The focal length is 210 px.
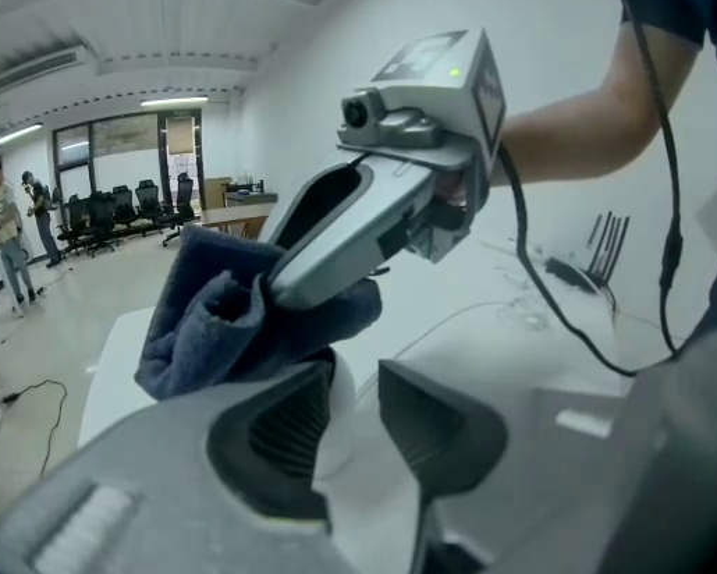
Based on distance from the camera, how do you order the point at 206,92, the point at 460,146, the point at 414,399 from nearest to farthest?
the point at 414,399 → the point at 460,146 → the point at 206,92

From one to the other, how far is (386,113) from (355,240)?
0.279 feet

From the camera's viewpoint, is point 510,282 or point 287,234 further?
point 510,282

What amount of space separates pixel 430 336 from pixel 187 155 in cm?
532.7

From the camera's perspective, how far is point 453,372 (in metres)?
0.244

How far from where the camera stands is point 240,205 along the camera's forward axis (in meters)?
2.304

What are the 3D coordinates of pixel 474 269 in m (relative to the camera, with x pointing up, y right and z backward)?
(0.041, 0.309, -0.527)

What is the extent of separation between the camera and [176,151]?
9.465ft

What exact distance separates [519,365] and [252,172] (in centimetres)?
397.6

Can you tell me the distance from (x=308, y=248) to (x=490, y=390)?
0.256m

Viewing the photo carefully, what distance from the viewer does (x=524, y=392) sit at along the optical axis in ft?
0.686

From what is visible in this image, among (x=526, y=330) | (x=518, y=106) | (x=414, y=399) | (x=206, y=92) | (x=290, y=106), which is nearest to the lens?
(x=414, y=399)

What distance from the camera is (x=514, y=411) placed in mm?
189

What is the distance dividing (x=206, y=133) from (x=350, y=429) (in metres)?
5.301

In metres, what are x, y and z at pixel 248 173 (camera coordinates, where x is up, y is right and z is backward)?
(2.030, -1.996, -3.174)

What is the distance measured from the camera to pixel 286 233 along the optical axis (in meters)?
0.123

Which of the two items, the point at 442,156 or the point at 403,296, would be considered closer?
the point at 442,156

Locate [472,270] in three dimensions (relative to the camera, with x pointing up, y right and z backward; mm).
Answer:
(37, 299, -517)

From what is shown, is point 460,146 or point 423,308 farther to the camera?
point 423,308

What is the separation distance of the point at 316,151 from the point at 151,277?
2.248 meters

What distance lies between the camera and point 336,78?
1144mm

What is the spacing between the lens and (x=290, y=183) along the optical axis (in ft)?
6.802

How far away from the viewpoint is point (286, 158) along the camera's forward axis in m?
2.013
